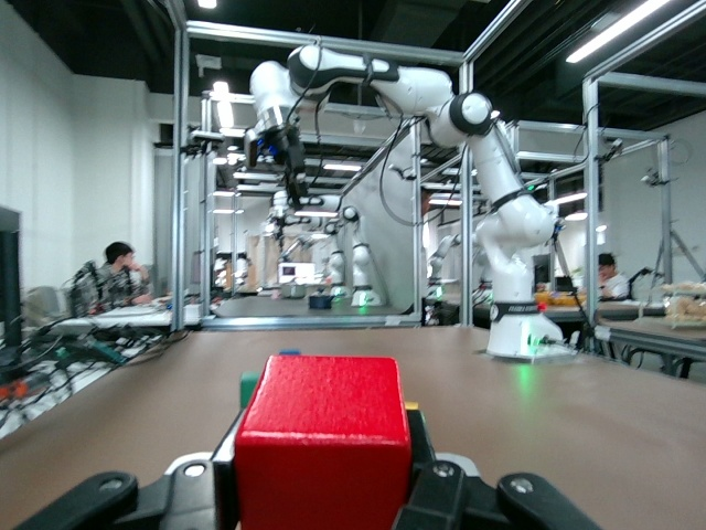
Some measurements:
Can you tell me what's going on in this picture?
A gripper holds a block above a brown table in a robotics lab, with white robot arms on metal-framed workstations and people sitting in the background.
The surface at (31, 414) — depth (m)?
0.689 m.
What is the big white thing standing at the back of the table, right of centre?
A robot arm
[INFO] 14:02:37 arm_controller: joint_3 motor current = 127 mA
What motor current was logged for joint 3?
127 mA
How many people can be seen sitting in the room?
Two people can be seen sitting.
